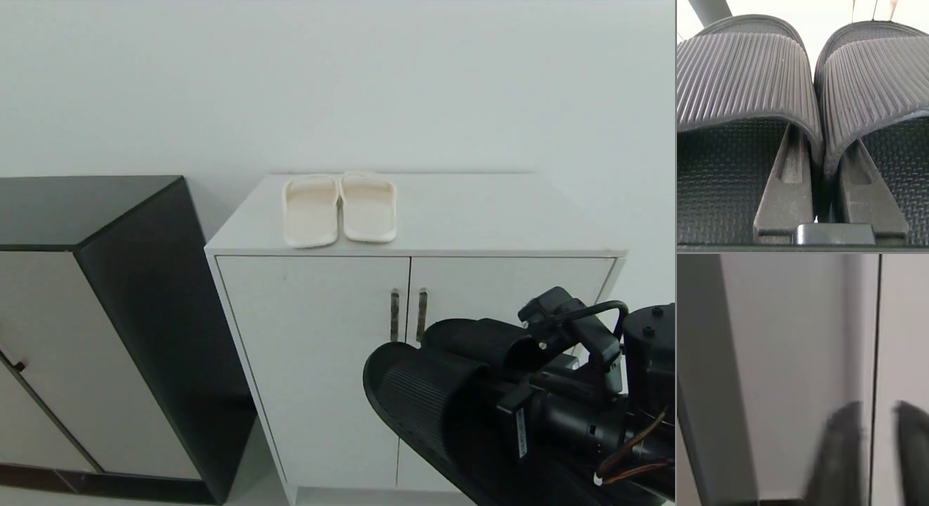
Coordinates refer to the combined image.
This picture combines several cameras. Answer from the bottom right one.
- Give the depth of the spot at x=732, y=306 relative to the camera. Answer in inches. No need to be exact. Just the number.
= 28
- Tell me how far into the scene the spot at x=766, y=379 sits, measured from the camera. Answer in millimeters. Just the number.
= 801
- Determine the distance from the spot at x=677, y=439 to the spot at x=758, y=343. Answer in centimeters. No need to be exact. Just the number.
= 26
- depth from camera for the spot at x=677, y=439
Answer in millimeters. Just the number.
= 522
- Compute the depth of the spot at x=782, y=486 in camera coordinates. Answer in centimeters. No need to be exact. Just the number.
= 95
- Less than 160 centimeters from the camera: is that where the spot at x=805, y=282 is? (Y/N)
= Y
